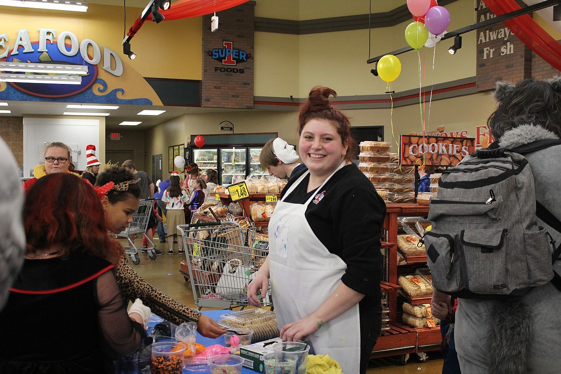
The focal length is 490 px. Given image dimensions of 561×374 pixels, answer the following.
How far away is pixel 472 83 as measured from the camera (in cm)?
1088

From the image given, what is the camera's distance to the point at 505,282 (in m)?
1.67

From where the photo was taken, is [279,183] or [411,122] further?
[411,122]

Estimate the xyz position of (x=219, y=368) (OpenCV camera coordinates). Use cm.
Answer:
(-21, 63, 172)

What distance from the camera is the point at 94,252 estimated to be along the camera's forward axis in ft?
4.90

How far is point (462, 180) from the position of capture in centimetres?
184

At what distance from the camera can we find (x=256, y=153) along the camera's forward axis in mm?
14594

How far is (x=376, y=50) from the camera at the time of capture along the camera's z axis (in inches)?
556

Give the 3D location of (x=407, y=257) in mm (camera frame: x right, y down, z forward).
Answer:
(1073, 592, 4148)

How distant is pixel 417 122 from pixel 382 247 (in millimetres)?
9424

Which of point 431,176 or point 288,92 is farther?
point 288,92

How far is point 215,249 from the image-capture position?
3633 millimetres

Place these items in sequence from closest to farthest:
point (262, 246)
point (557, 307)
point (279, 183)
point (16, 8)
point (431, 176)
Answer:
point (557, 307) < point (262, 246) < point (431, 176) < point (279, 183) < point (16, 8)

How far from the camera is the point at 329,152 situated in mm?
2029

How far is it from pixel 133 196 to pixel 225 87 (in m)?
11.9

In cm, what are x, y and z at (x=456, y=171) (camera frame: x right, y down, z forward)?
(68, -6, 191)

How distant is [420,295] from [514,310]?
246 cm

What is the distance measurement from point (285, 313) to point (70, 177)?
1071 mm

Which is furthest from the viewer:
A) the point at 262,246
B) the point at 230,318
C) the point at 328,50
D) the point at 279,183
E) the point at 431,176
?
the point at 328,50

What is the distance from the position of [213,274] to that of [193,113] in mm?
11710

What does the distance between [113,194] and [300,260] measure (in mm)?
838

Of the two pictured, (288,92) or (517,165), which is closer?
(517,165)

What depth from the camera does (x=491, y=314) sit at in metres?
1.79
